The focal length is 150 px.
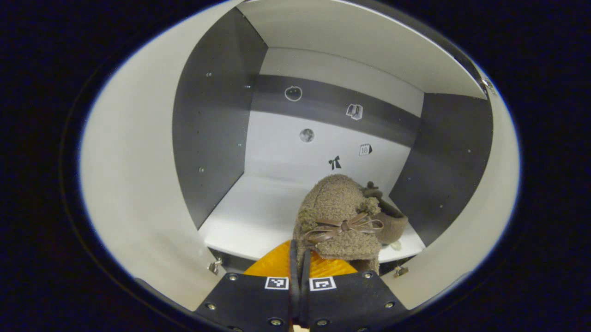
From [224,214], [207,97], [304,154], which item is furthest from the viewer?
[304,154]

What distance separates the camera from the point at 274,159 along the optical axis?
1.381 ft

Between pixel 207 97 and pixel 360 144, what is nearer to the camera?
pixel 207 97

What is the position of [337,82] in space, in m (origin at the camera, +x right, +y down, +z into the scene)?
(0.107, -0.250, 0.309)

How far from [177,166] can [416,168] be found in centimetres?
58.3

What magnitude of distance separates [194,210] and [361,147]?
43.2 cm

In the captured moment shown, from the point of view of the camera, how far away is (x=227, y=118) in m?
0.266

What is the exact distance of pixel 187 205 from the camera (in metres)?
0.183

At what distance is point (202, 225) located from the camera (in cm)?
22.8

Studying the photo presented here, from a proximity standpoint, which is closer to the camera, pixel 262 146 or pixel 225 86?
pixel 225 86

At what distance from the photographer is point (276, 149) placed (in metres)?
0.406

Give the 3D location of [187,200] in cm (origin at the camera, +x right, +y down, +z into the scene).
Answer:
(-17.4, 5.9, 18.5)

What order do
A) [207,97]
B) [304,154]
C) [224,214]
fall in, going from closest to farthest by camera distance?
1. [207,97]
2. [224,214]
3. [304,154]

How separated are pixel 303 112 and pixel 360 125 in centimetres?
15.9

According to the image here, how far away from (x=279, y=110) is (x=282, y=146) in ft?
0.370

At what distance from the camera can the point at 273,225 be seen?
285mm

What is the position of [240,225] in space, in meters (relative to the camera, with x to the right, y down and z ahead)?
(-0.112, 0.132, 0.263)

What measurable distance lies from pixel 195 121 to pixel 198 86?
60 mm

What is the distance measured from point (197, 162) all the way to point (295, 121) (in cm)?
26.3

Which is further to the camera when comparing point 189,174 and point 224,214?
point 224,214

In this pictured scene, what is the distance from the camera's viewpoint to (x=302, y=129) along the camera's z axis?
0.376 m

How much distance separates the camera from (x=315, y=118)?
0.360 m

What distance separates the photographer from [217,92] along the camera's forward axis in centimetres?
19.5
